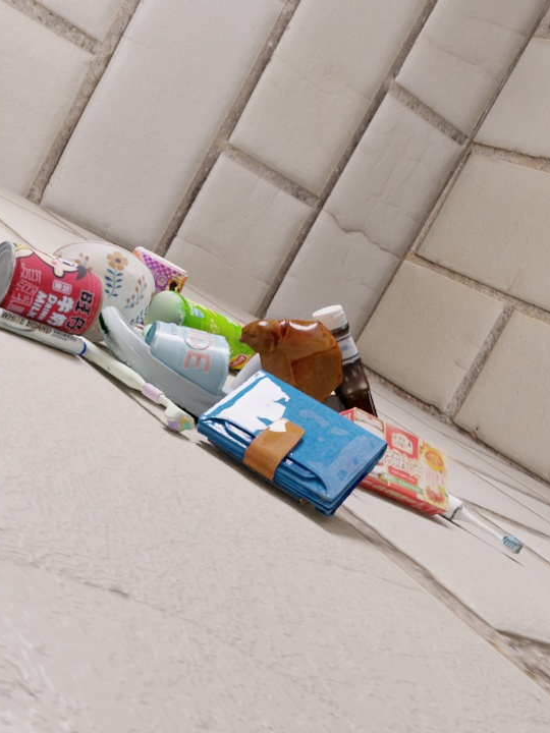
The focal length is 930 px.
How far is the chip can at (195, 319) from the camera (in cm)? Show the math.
Opposite edges: (151, 300), (252, 355)
Actual span across the view ~ 16.2 cm
Span in the image = sqrt((252 - 151)**2 + (355 - 300)**2) = 115 px
Depth = focal length * actual span / span in the image = 930 * 16.2 / 115 = 131.0 cm
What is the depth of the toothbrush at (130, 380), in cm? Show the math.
Opposite edges: (84, 343), (189, 430)
Actual span across the view ~ 11.8 cm
Span in the image = sqrt((189 - 84)**2 + (430 - 343)**2) = 136 px
Depth = focal length * actual span / span in the image = 930 * 11.8 / 136 = 80.7 cm
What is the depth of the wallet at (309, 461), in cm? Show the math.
Opposite edges: (222, 398), (361, 481)
Actual span across the view ~ 13.3 cm
Span in the image = sqrt((361 - 222)**2 + (481 - 398)**2) = 162 px
Depth = focal length * actual span / span in the image = 930 * 13.3 / 162 = 76.4 cm
